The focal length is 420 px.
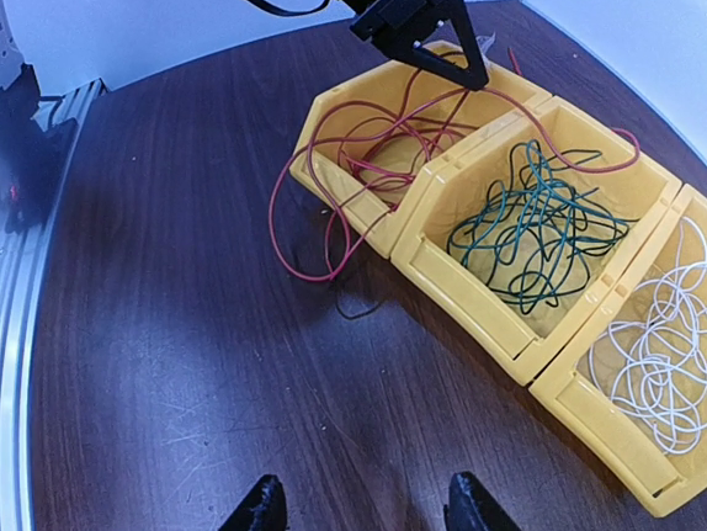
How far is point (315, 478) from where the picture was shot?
22.9cm

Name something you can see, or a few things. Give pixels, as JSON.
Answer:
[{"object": "dark green cable", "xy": [532, 226]}, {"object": "white cable", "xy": [663, 349]}, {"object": "red cable", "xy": [330, 164]}]

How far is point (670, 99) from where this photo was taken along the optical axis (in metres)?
0.386

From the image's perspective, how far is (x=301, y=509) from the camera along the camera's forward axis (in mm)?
219

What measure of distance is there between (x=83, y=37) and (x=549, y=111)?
656 millimetres

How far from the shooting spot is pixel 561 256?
0.292 metres

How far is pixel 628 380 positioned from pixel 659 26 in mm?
432

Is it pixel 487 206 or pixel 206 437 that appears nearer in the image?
pixel 206 437

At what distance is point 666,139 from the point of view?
14.17 inches

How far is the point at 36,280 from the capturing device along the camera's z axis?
1.109 ft

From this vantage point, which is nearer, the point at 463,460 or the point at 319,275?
the point at 463,460

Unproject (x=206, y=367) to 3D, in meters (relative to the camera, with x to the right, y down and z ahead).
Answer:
(-0.103, 0.071, 0.275)

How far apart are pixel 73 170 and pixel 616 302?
21.85 inches

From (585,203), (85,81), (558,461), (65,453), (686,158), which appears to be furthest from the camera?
(85,81)

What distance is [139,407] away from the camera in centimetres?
26.2

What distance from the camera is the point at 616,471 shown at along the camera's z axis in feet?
0.603

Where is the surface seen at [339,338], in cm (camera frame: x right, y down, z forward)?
(-1.0, 4.9, 27.9)

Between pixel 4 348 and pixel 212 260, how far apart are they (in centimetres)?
23.6
